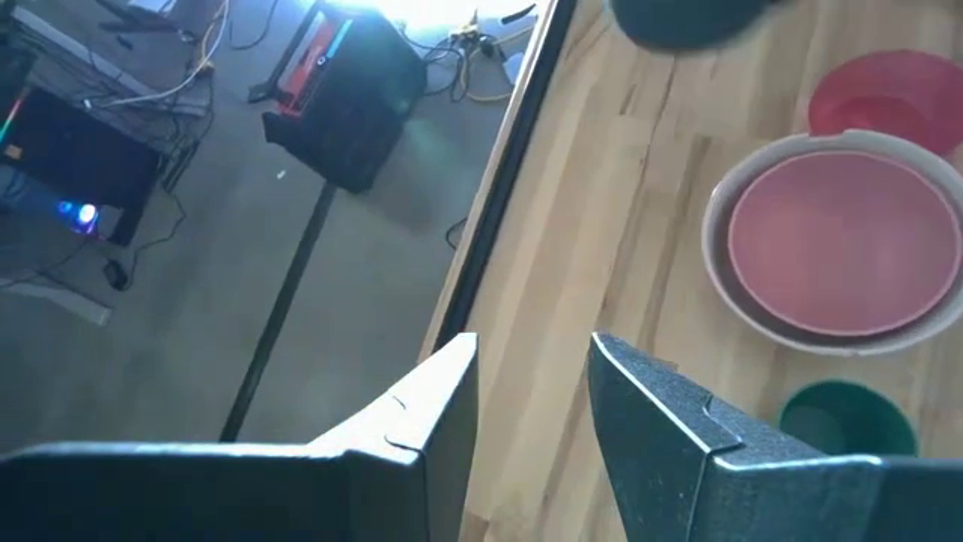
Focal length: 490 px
fingertip distance (the white bowl seen at (858, 140)):
0.411 m
gripper tip distance to the pink bowl seen at (847, 240):
0.398 m
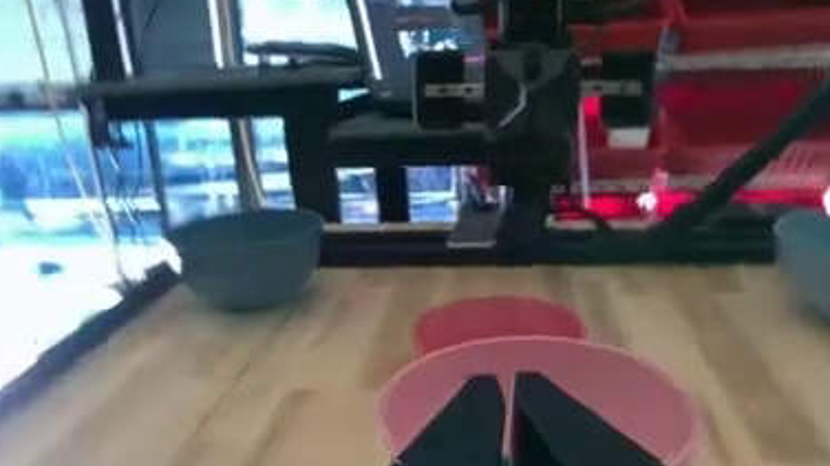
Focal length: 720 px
fingertip distance (the pink bowl seen at (486, 316)):
0.443 m
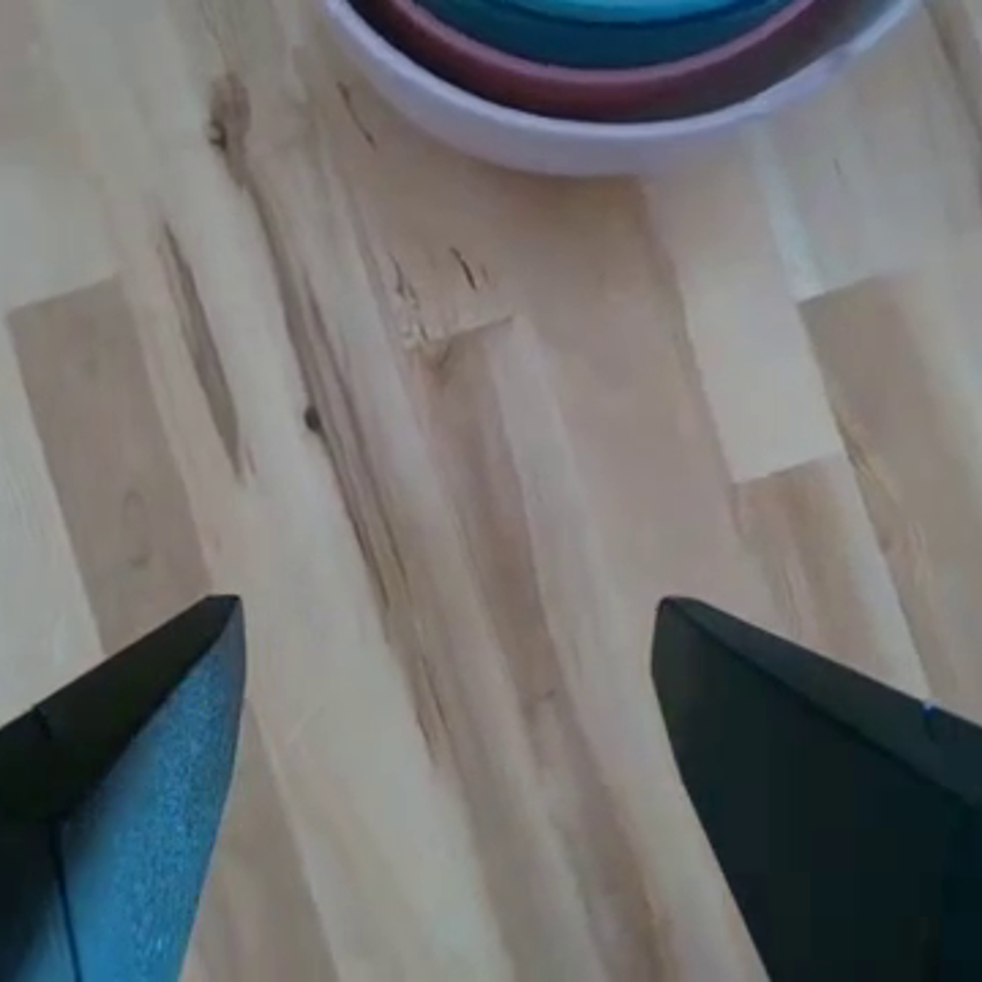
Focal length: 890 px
fingertip distance (the blue bowl seen at (566, 42)):
0.164 m
